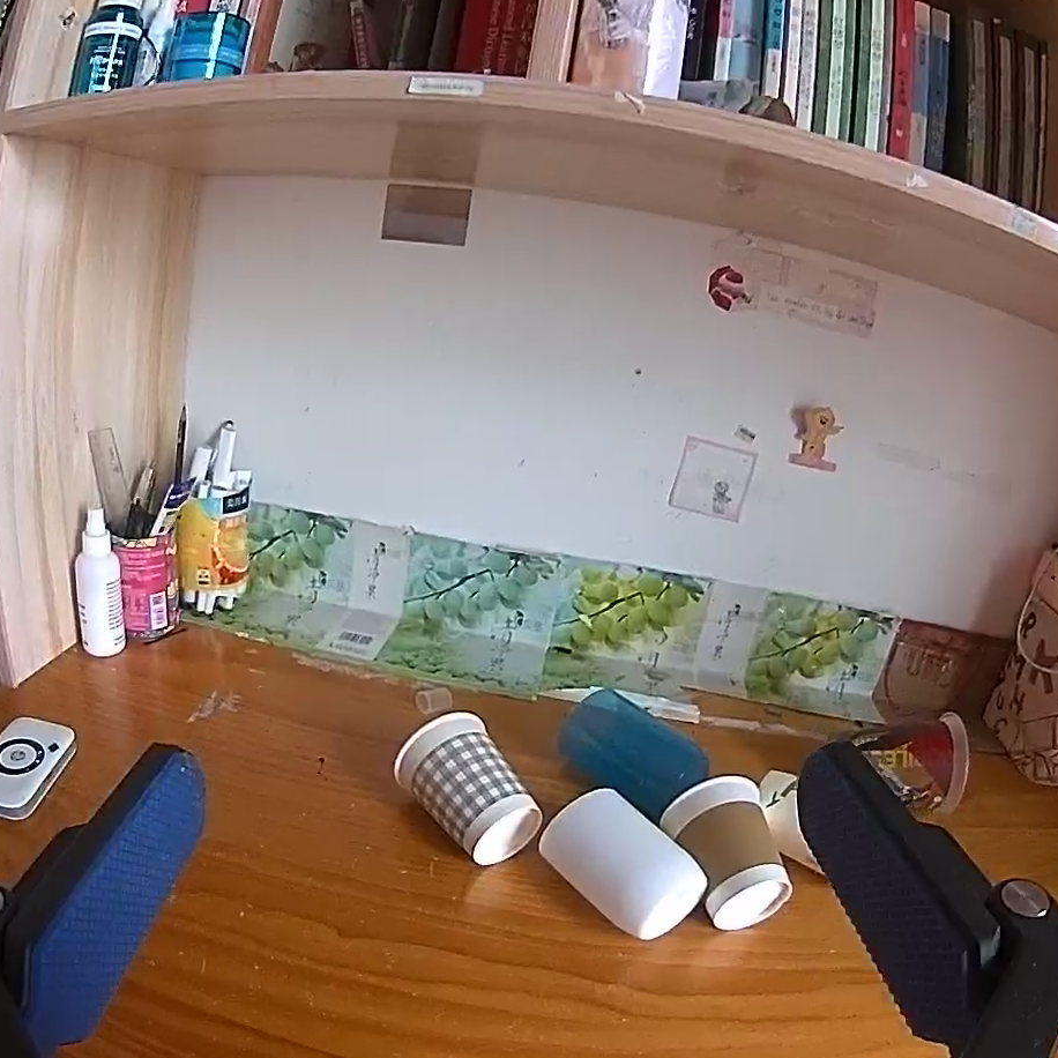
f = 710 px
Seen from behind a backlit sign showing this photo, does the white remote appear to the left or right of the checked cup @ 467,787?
right
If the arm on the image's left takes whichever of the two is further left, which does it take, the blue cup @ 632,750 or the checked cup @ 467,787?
the checked cup
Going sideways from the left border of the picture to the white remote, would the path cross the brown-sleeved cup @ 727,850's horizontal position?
no
